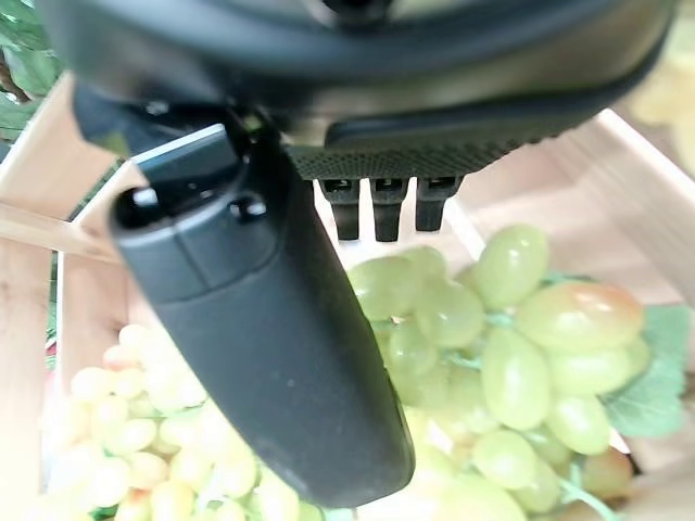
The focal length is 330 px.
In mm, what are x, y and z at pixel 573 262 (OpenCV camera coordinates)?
(143, -6, 204)

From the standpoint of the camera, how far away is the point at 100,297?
1.236ft

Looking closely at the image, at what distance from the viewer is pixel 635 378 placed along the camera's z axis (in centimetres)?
14.0

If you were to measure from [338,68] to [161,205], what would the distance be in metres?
0.035

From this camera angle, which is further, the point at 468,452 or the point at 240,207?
the point at 468,452

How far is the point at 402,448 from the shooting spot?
9.3 cm

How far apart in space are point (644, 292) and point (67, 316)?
19.61 inches

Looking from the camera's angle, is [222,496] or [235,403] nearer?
[235,403]

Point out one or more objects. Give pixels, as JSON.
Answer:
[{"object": "grapes", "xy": [510, 338]}]

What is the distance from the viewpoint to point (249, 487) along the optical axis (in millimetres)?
159

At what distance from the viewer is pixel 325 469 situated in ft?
0.273

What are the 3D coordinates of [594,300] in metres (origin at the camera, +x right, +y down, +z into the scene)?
(0.086, 0.010, 0.112)

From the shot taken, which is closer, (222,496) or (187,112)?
(187,112)

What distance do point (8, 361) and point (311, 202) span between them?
401 mm

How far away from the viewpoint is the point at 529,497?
131 mm

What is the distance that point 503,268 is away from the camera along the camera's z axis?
127mm

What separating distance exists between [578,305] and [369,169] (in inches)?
3.57

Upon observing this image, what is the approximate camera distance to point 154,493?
0.177 metres
